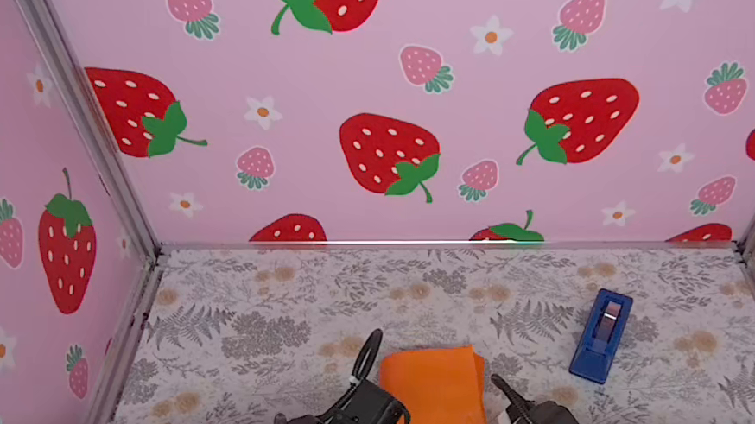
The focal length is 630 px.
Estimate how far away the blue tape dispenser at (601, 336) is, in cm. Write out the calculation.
Edge pixels: (585, 380), (617, 292)
True size ≈ 15.9 cm
Size in pixels = √((617 − 585)² + (380 − 292)²) = 94 px
Distance from the camera = focal length × true size ÷ size in pixels = 630 × 15.9 ÷ 94 = 106.6 cm
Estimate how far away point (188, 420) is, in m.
0.998
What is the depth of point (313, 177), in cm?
116.7
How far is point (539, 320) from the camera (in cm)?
112.8
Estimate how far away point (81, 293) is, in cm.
104.4
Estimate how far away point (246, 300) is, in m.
1.162
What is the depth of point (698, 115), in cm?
105.9
